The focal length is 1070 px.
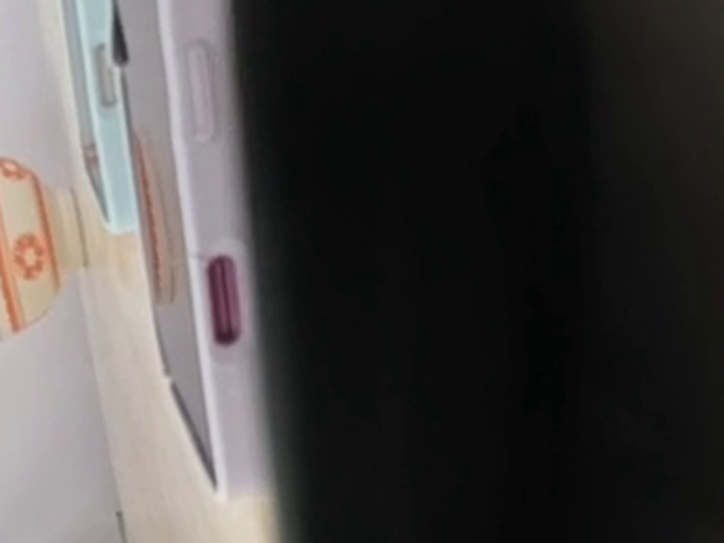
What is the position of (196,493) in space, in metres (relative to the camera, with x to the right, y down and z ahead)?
(-0.057, 0.076, 0.361)

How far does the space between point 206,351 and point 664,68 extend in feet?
0.468

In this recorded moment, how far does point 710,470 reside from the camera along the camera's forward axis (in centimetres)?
7.8

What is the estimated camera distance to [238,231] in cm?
19.4

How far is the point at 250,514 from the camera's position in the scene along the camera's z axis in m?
0.266

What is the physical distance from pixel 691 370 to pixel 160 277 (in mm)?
183

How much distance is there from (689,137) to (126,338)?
431mm

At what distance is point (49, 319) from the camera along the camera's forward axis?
779 millimetres

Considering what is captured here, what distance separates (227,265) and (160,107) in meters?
0.032

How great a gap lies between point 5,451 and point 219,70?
0.705 m

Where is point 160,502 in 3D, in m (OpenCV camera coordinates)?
(-0.094, 0.108, 0.493)

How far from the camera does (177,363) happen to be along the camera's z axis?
0.243 m

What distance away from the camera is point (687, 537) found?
0.083 m

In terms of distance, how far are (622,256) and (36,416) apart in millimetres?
783

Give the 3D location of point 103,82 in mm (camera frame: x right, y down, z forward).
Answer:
(-73, -53, 298)

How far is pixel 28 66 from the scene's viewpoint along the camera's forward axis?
0.702 metres

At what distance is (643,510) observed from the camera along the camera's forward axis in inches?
3.48

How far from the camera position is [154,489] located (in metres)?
0.505
